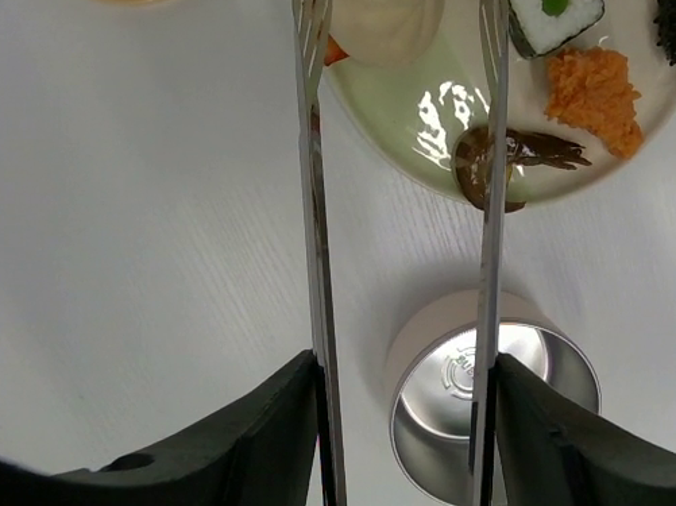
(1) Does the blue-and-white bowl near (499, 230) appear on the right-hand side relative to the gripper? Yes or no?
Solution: Not in this picture.
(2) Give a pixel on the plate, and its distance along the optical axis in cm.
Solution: (387, 95), 27.5 cm
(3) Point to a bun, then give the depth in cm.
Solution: (385, 14), 22.2 cm
